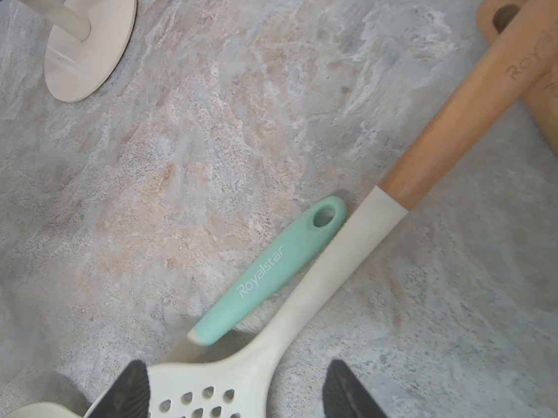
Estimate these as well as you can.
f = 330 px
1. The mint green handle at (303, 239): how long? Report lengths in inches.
My estimate is 4.8in.
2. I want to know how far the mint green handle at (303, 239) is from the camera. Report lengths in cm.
Somewhere near 18.5cm.
